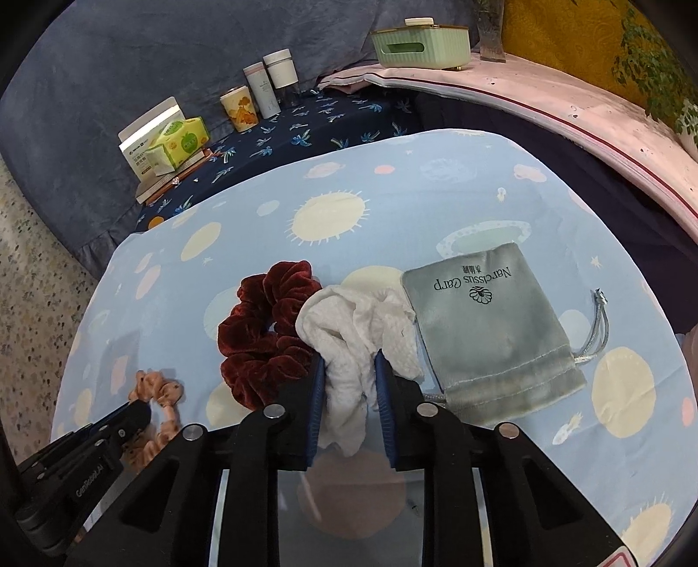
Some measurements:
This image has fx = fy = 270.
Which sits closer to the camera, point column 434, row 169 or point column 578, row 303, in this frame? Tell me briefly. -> Point column 578, row 303 is nearer.
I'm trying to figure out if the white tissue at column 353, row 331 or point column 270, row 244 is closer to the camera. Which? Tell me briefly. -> The white tissue at column 353, row 331, I think.
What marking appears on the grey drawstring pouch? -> Dark lettering and a small emblem
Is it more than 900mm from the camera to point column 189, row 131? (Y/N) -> N
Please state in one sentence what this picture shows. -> The picture shows a gripper over a crumpled white cloth or tissue on a covered table, with scrunchies and a grey drawstring pouch nearby.
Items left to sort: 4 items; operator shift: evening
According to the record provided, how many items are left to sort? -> 4 items
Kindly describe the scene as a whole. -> A dark gripper reaches over a table with a light blue patterned cover, on which lie a crumpled white item, a dark red scrunchie, a smaller pinkish-brown scrunchie and a grey pouch. Behind the table, boxes and cup-like containers stand on a dark blue patterned cloth. A light green container rests on a pale pink surface, and green foliage is visible at the right.
